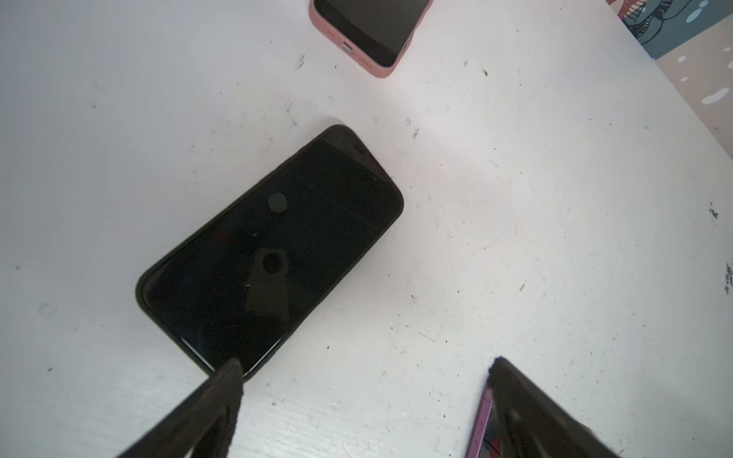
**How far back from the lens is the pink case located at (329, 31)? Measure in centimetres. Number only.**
18.7

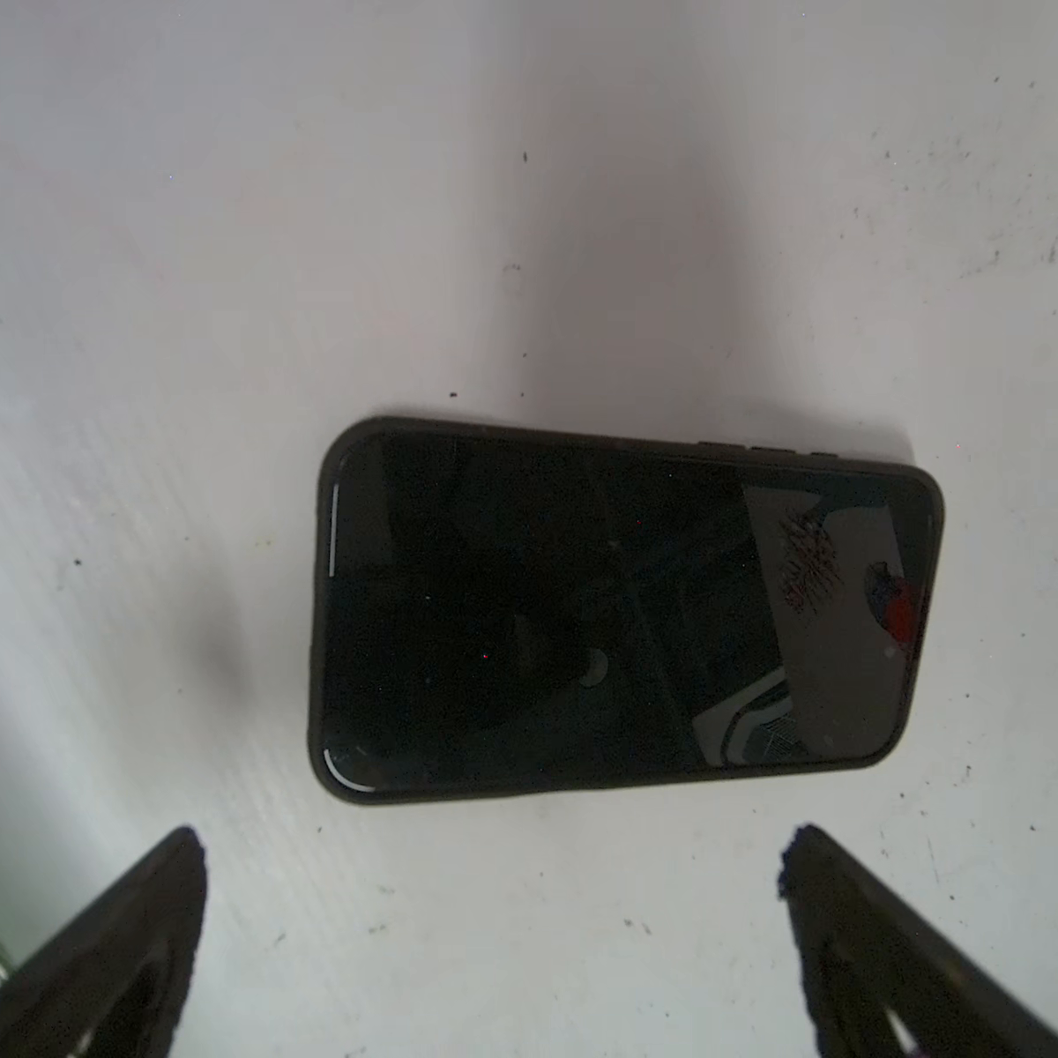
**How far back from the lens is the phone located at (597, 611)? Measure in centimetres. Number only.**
13.0

